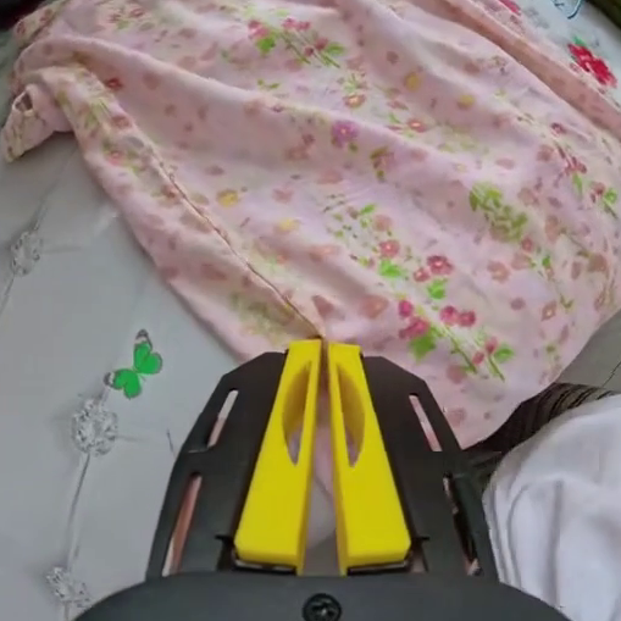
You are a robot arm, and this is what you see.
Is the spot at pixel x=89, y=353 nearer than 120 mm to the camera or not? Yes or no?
No

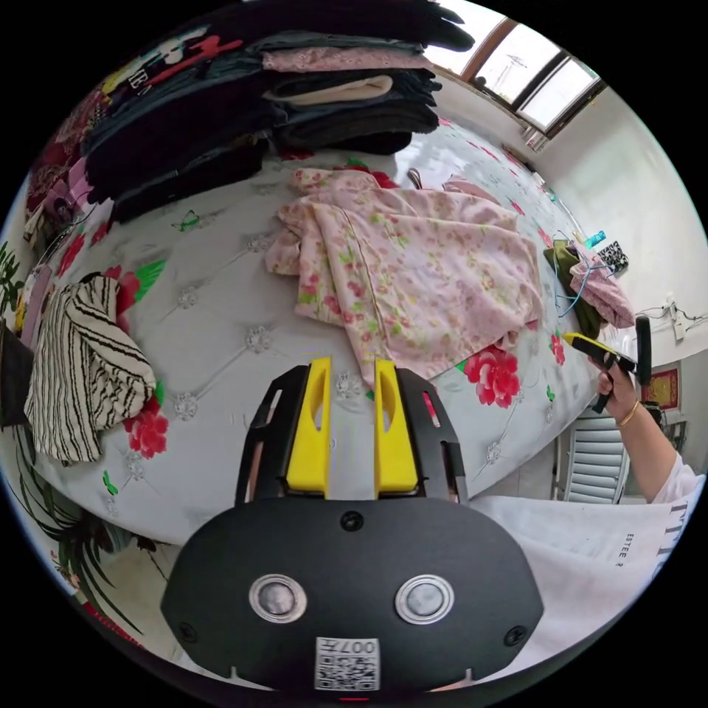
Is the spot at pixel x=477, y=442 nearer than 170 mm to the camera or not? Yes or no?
No

